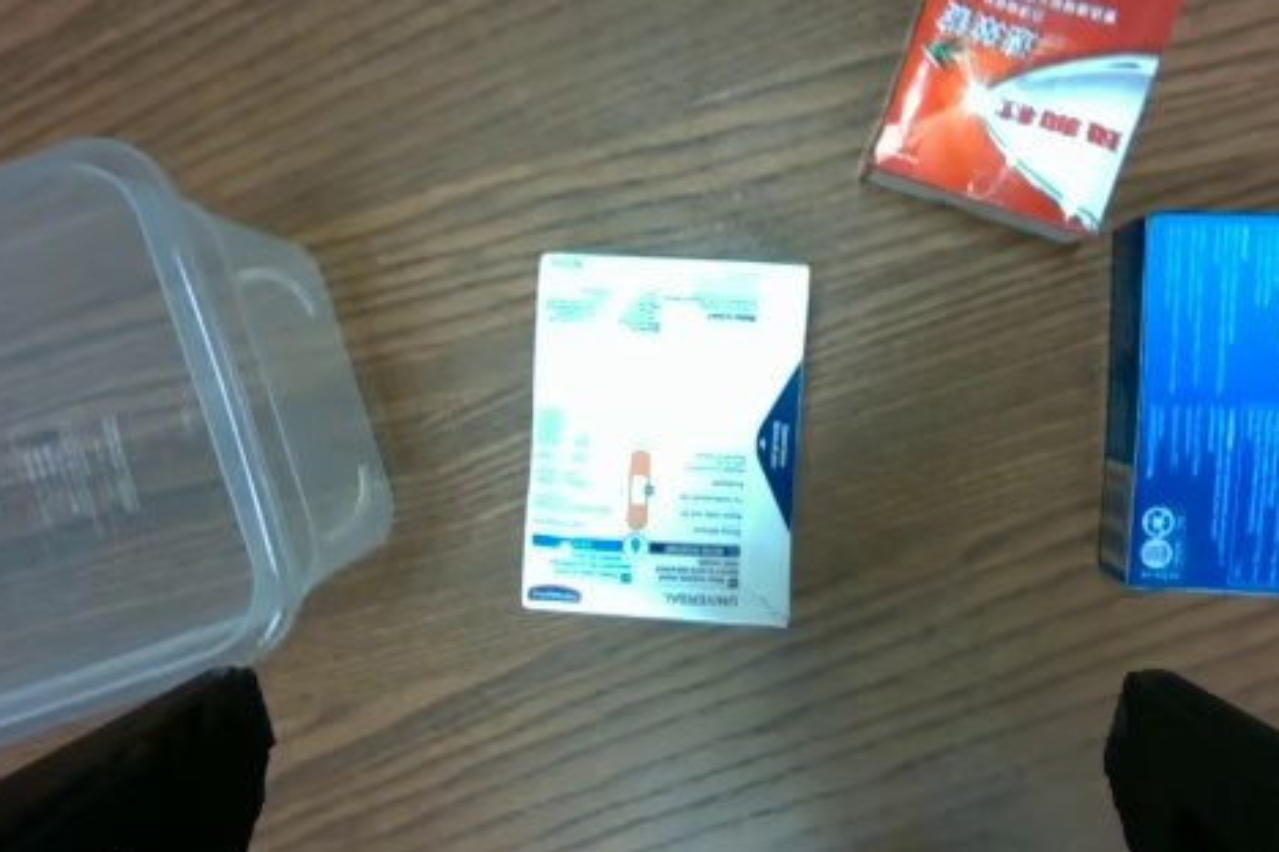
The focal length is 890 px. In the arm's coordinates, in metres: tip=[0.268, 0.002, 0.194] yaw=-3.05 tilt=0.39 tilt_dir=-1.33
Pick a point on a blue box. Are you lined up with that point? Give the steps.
Blue box: pixel (1274, 318)
Spot straight below the gripper: (711, 486)
Gap right in the image ≈ 0.163 m
Gap up in the image ≈ 0.050 m
Image right, in the arm's axes = (cos(yaw), sin(yaw)) = (cos(-3.05), sin(-3.05)) = (-0.996, -0.091)
Image up, in the arm's axes = (-sin(yaw), cos(yaw)) = (0.091, -0.996)
Move = gap right × image right + gap up × image up = 0.163 × (-0.996, -0.091) + 0.050 × (0.091, -0.996) = (-0.158, -0.065) m
New position = tip + move = (0.268, 0.002) + (-0.158, -0.065) = (0.110, -0.063) m
Distance to move = √((-0.158)² + (-0.065)²) = 0.171 m
Lined up (within 0.02 m)? 0.171 ≥ 0.02, so no
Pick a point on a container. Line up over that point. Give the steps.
Container: pixel (97, 476)
Spot straight below the gripper: (711, 486)
Gap right in the image ≈ -0.224 m
Gap up in the image ≈ -0.007 m
Image right, in the arm's axes = (cos(yaw), sin(yaw)) = (cos(-3.05), sin(-3.05)) = (-0.996, -0.091)
Image up, in the arm's axes = (-sin(yaw), cos(yaw)) = (0.091, -0.996)
Move = gap right × image right + gap up × image up = -0.224 × (-0.996, -0.091) + (-0.007) × (0.091, -0.996) = (0.222, 0.027) m
New position = tip + move = (0.268, 0.002) + (0.222, 0.027) = (0.490, 0.029) m
Distance to move = √(0.222² + 0.027²) = 0.224 m
Already lined up (within 0.02 m)? 0.224 ≥ 0.02, so no
